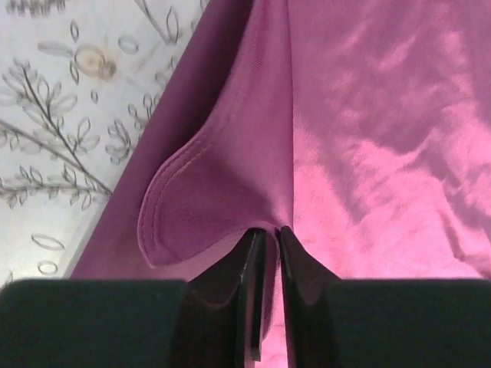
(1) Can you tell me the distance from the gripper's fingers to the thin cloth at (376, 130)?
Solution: 8.1 cm
